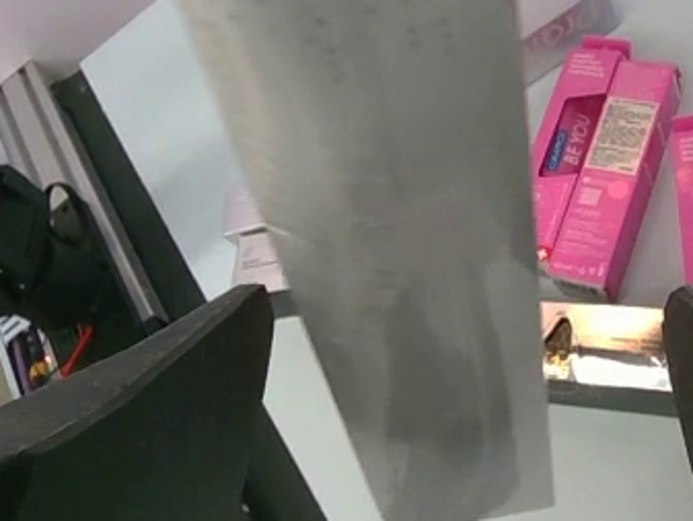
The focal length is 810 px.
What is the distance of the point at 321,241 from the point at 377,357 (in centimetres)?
2.7

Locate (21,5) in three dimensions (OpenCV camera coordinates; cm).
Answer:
(-31.1, -24.8, 81.3)

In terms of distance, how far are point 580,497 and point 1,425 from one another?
405mm

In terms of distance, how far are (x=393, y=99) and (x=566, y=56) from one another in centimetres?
46.2

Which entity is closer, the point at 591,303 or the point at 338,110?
the point at 338,110

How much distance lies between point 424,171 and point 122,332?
55.7cm

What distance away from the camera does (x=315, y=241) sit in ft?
0.391

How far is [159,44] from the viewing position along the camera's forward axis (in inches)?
30.74

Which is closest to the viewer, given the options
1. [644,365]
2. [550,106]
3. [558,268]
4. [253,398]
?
[253,398]

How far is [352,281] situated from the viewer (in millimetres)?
125

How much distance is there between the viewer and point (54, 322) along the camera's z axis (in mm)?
644

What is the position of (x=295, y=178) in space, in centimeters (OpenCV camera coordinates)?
(-0.7, -1.1, 11.1)

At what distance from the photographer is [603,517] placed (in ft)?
1.416

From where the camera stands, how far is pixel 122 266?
66.4cm

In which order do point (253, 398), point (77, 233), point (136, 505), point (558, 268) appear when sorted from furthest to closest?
point (77, 233) → point (558, 268) → point (253, 398) → point (136, 505)

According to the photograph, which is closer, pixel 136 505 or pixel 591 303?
pixel 136 505

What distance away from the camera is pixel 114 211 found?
2.327 ft

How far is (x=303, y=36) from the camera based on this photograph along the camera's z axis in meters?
0.097

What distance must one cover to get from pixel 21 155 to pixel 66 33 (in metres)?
0.146

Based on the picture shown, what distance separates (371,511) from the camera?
1.634 feet

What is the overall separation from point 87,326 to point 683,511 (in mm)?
450

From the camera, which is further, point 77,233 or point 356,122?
point 77,233

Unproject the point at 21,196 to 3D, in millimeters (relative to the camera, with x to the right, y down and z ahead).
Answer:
(-219, -45, 585)
